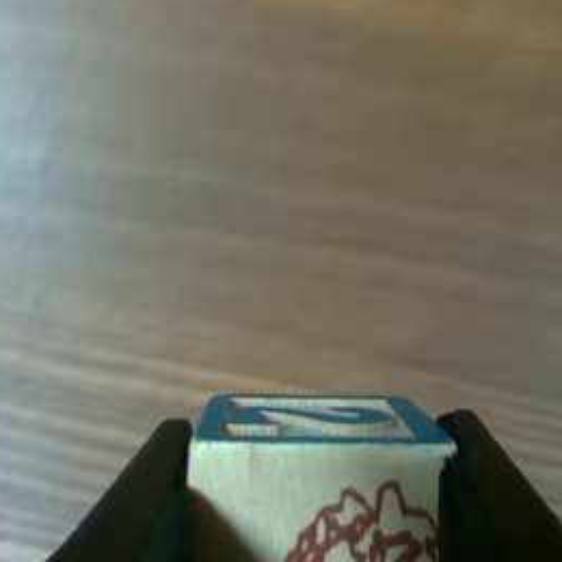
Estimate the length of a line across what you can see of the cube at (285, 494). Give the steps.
Actual span: about 2.7 cm
Endpoints: (193, 494), (437, 494)
Span in pixels = 437 - 193 = 244 px
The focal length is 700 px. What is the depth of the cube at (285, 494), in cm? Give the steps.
Depth = focal length * actual span / span in pixels = 700 * 2.7 / 244 = 7.7 cm
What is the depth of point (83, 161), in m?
0.246
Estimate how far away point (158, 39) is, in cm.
25.2
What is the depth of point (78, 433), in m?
0.241
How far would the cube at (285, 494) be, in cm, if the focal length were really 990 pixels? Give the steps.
Depth = focal length * actual span / span in pixels = 990 * 2.7 / 244 = 11.0 cm
